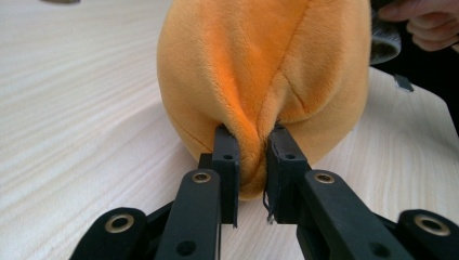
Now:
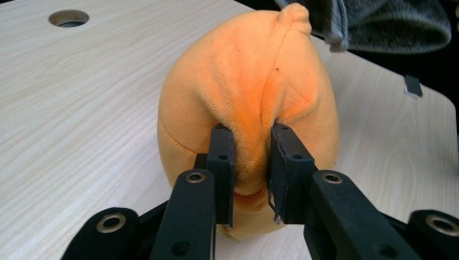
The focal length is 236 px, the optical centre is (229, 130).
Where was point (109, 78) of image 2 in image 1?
[96, 45]
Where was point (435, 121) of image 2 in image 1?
[430, 112]
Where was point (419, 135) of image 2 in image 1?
[418, 121]
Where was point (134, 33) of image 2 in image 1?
[127, 16]
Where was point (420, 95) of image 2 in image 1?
[411, 91]
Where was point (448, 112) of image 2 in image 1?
[441, 106]
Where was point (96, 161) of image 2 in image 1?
[70, 111]
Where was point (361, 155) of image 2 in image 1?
[364, 131]
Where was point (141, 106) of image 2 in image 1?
[128, 70]
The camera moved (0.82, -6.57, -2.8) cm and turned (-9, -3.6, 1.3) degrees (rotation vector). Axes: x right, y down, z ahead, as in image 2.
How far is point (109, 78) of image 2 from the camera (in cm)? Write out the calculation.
Match in image 1: (96, 45)
Lens distortion: small
Without the rotation = (96, 45) rotated by (9, 3.6, -1.3) degrees = (104, 7)
Disparity in y = 7 - 78 = -71 px
Pixels from centre = 7 - 130 = -123 px
Depth = (focal length × move down - pixels from centre × move ahead) / disparity = (236 × (-6.57) - (-123) × (-2.8)) / (-71) = (-1550.52 - 344.4) / (-71) = -1894.92 / (-71) = 26.7 cm
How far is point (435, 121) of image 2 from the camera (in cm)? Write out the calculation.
Match in image 1: (430, 112)
Lens distortion: small
Without the rotation = (430, 112) rotated by (9, 3.6, -1.3) degrees = (462, 66)
Disparity in y = 66 - 121 = -55 px
Pixels from centre = 66 - 130 = -64 px
Depth = (focal length × move down - pixels from centre × move ahead) / disparity = (236 × (-6.57) - (-64) × (-2.8)) / (-55) = (-1550.52 - 179.2) / (-55) = -1729.72 / (-55) = 31.4 cm
